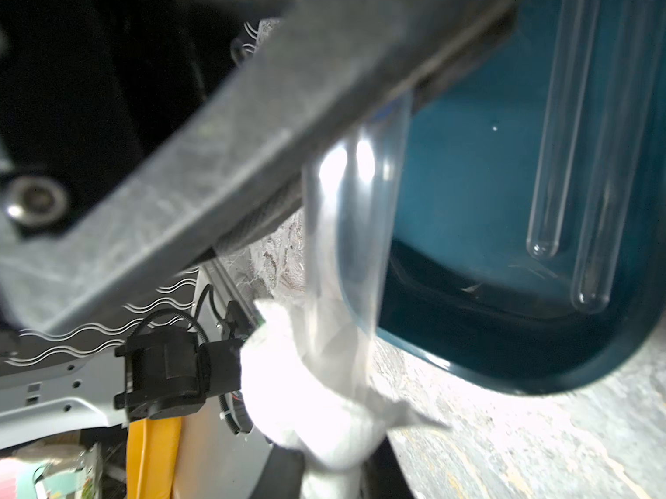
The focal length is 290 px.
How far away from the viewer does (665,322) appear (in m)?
0.123

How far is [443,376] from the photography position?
201 mm

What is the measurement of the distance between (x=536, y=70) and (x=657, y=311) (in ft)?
0.445

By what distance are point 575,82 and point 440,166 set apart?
0.080 meters

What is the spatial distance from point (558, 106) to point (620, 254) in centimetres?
7.7

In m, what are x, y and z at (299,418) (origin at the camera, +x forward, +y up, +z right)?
(0.073, -0.039, -0.008)

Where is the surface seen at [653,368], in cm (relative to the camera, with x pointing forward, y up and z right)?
(12.6, -4.8, 13.9)

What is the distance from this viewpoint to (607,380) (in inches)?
5.40

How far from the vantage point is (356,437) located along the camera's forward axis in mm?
69

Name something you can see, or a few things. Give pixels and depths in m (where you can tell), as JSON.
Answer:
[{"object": "teal tray", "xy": [530, 382], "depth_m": 0.107}, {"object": "crumpled tissue", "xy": [320, 395]}, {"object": "counter", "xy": [611, 441], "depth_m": 0.135}]

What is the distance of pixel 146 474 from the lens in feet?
2.088

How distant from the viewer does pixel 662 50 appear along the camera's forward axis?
0.410ft

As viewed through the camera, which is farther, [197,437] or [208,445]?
[197,437]

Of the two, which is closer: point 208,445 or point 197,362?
point 197,362

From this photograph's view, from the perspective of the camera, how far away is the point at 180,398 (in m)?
0.319

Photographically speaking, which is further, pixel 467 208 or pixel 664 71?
pixel 467 208

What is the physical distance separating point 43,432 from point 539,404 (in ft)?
1.265

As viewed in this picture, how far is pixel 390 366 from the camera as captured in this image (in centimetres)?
23.8
